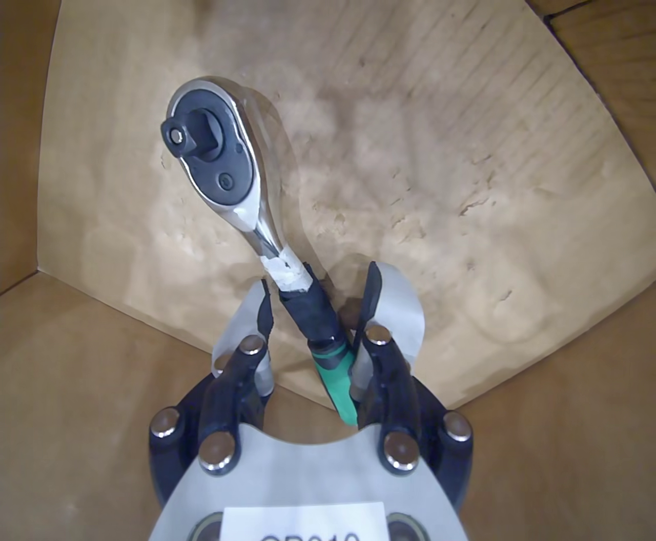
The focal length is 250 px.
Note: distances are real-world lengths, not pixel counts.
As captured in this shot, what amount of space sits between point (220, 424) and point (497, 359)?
0.170m

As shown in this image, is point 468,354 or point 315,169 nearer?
point 315,169

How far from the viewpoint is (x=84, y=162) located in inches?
4.39

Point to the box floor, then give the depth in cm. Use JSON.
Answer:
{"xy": [435, 153], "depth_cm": 9.5}

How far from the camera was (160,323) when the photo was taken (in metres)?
0.171

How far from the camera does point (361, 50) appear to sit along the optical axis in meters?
0.080

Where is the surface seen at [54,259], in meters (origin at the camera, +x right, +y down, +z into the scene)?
(-0.171, -0.006, 0.150)

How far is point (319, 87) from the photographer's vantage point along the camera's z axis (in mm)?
88

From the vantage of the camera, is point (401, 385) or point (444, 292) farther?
point (444, 292)

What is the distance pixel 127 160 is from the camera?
11.0 centimetres

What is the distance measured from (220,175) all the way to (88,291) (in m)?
0.153

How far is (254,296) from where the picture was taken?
112mm

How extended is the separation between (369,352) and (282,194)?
0.076 m

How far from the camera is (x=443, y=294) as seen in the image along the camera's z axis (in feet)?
0.432

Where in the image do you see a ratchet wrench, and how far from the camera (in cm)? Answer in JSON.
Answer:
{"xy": [218, 153], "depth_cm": 8.1}

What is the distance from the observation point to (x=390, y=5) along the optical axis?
0.072 m

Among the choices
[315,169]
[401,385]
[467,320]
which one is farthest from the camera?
[467,320]

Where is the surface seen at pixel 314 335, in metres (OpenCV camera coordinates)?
(-0.003, 0.034, 0.125)

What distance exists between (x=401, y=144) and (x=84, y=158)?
5.72 inches
